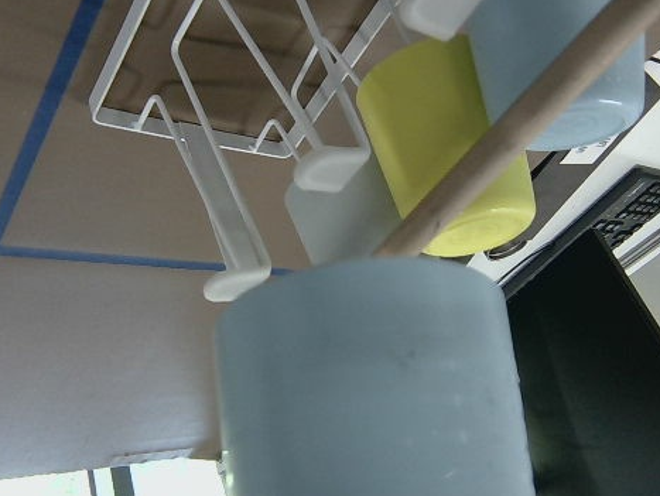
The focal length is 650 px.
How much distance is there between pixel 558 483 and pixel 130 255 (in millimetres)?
487

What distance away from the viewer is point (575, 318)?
25.79 inches

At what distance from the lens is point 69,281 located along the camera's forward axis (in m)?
0.479

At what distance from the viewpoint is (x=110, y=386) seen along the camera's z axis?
0.632 m

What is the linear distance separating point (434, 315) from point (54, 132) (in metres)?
0.311

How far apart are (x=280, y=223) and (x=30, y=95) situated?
216 millimetres

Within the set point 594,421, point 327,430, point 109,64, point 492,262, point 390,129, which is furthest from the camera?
point 492,262

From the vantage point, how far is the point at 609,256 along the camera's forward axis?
0.628m

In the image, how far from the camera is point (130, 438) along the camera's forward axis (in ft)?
2.461

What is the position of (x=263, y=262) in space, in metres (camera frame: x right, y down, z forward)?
(-0.027, 0.006, 0.263)

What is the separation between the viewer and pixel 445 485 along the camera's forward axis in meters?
0.109

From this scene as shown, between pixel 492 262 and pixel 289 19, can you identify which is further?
pixel 492 262

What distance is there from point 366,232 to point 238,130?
0.146m

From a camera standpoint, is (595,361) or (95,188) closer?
(95,188)

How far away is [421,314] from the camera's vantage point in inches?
4.61

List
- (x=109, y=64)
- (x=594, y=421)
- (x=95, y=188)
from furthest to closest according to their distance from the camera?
(x=594, y=421), (x=95, y=188), (x=109, y=64)

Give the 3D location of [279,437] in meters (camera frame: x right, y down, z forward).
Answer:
(-0.009, 0.033, 0.115)

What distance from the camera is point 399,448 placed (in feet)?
0.357

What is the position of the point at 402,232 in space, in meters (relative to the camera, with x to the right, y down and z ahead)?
(0.027, -0.006, 0.244)

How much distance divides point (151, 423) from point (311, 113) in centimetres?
46.8

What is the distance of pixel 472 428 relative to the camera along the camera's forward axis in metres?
0.115

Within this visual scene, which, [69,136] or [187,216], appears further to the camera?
[187,216]

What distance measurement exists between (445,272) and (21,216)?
0.358 meters
